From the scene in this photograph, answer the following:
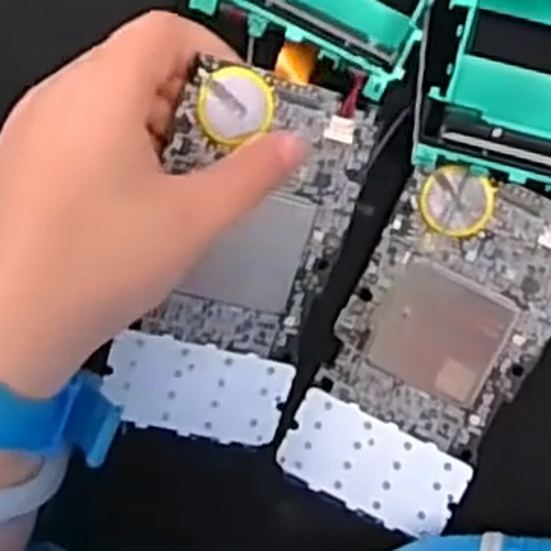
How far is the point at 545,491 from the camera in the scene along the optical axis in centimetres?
35.7

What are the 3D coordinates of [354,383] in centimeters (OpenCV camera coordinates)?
(2.8, 3.9, 35.7)

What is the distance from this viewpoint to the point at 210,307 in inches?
13.57

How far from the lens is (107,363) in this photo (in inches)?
13.49

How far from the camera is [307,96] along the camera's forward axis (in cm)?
33.1

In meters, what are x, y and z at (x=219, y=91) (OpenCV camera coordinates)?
(-0.018, -0.058, 0.318)

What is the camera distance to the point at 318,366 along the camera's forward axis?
359mm

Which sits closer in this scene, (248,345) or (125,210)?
(125,210)

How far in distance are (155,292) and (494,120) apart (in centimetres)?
12.7

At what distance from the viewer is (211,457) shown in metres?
0.38

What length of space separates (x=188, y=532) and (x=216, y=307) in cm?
10.3

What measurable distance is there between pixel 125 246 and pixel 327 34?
0.10 meters

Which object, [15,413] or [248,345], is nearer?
[15,413]

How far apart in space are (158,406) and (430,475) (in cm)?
10.1

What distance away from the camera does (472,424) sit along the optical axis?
1.150ft

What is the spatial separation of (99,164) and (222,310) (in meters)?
0.08

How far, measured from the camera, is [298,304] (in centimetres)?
35.0

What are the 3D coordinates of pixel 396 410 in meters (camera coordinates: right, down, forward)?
(0.044, 0.048, 0.356)

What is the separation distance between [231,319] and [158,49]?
0.316ft

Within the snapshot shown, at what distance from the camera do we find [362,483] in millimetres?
361
